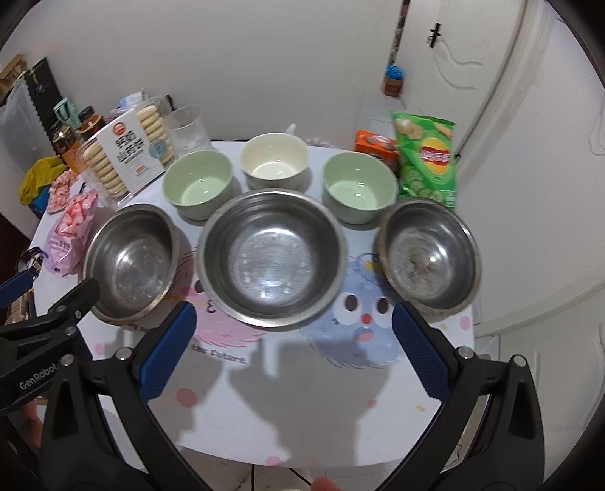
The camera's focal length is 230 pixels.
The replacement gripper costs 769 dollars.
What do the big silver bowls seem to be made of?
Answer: Stainless steel
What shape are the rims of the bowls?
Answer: The rims are round.
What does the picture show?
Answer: A robot gripper is over a cartoon-print table holding several bowls, snacks and other items.
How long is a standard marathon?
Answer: About 42.2 kilometres
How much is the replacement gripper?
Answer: 769 dollars
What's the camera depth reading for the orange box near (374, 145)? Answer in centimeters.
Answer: about 37.7 centimeters
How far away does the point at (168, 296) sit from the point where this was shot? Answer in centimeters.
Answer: about 29.2 centimeters
